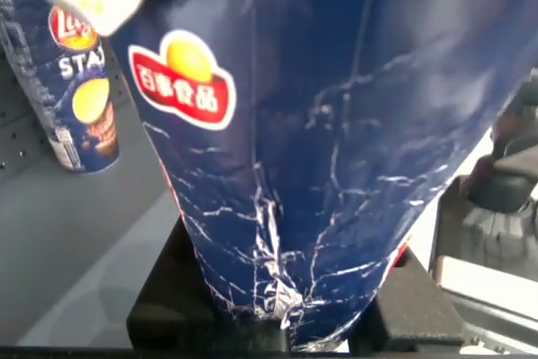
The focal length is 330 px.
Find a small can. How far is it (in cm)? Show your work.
Position in the image: (71, 90)
Edge pixels: (25, 94), (105, 56)
Apparent size = √((105 - 25)² + (94 - 56)²) = 89 px
Real size ≈ 7.7 cm
Depth = focal length × real size / apparent size = 330 × 7.7 / 89 = 28.6 cm
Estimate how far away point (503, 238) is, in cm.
47.1
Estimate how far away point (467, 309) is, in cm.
40.9
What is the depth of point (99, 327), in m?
0.243
